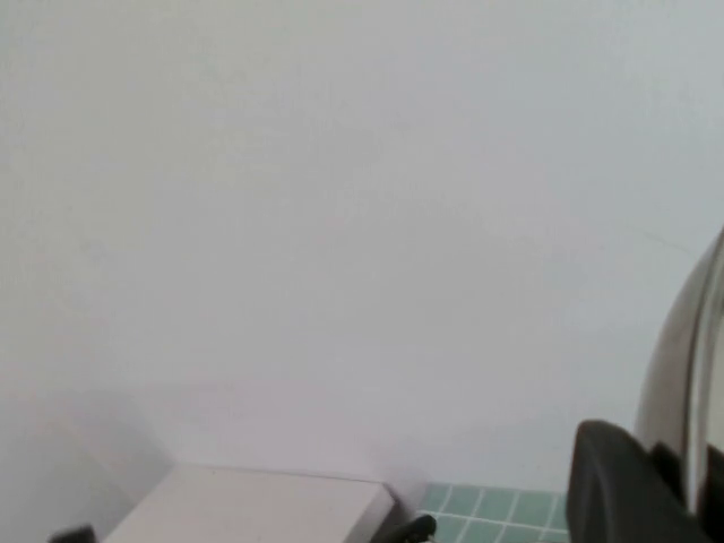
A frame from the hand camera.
camera depth of the white box @ (260, 503) - 105.3 cm
the point at (584, 75) range from camera - 45.1 cm
the point at (164, 524) z-depth - 116.2 cm
the point at (694, 74) camera range - 41.5 cm
which farther the point at (335, 154) vs the point at (253, 360) - The point at (253, 360)
